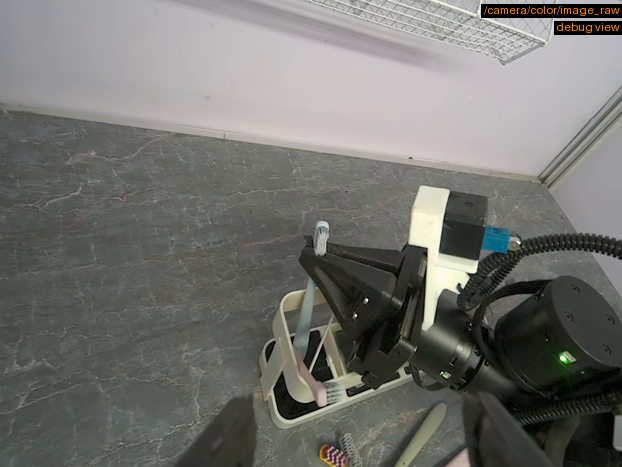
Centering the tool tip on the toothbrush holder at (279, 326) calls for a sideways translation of 0.065 m to the left.
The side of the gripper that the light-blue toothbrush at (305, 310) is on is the left.
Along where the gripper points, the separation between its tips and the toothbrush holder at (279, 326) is 0.174 m.
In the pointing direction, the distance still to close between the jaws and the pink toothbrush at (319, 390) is 0.128 m.
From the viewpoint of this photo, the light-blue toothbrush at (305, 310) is 0.304 m away.
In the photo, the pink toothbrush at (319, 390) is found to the left of the gripper.
